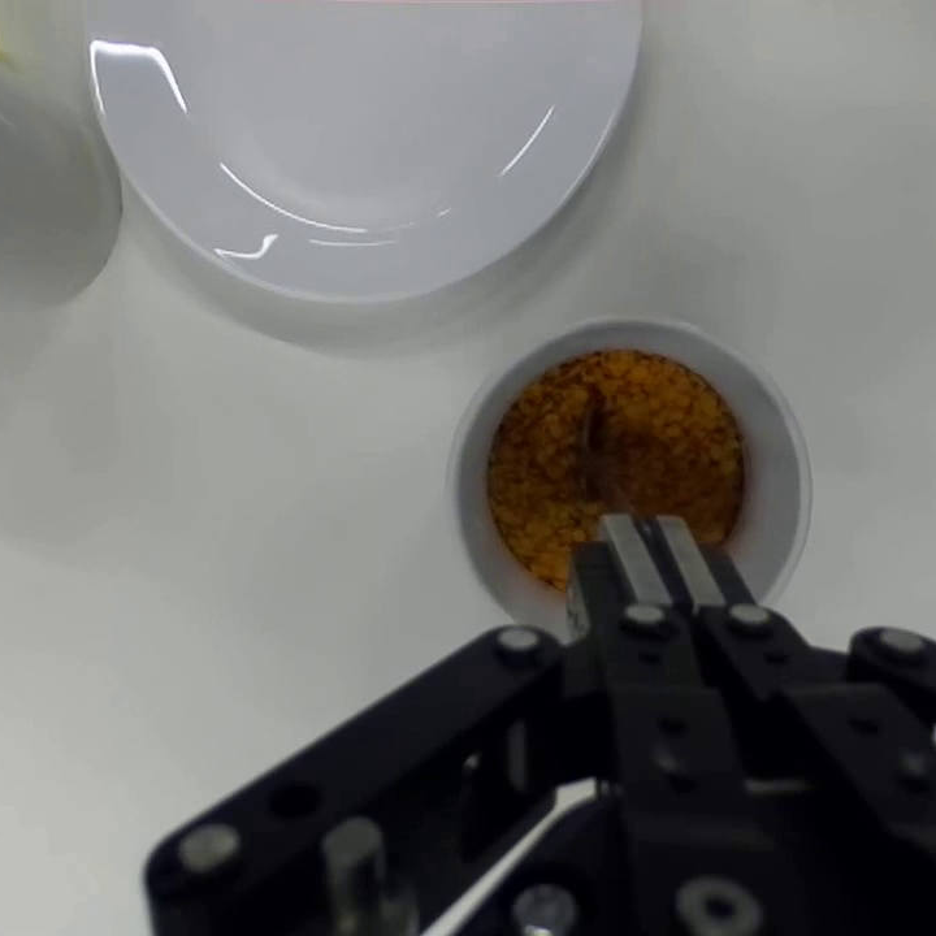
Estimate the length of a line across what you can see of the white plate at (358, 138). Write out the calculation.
Physical size ≈ 17.0 cm
Edge pixels: (115, 151), (599, 151)
Size in pixels = 599 - 115 = 484 px
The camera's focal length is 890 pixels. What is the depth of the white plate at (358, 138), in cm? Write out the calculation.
Distance from the camera = focal length × physical size / size in pixels = 890 × 17.0 / 484 = 31.3 cm
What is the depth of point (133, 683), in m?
0.34
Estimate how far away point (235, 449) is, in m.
0.33
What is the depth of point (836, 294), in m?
0.30
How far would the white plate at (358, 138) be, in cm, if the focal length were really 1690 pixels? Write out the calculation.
Distance from the camera = focal length × physical size / size in pixels = 1690 × 17.0 / 484 = 59.4 cm
